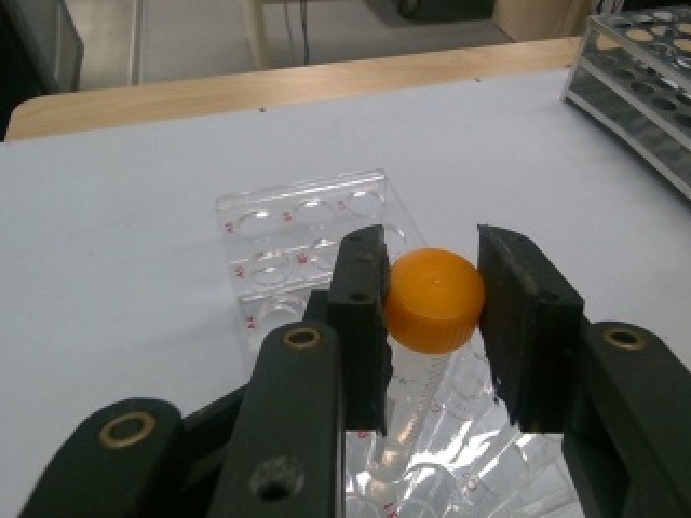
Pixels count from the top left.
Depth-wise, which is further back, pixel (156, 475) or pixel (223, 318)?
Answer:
pixel (223, 318)
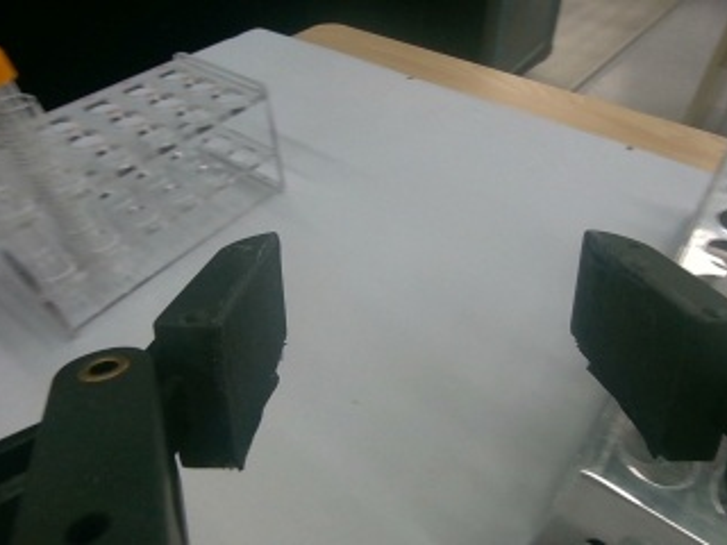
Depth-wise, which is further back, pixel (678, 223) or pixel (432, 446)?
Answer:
pixel (678, 223)
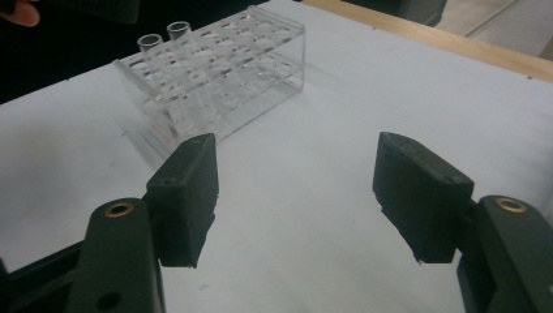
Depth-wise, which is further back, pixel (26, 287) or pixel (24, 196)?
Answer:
pixel (24, 196)
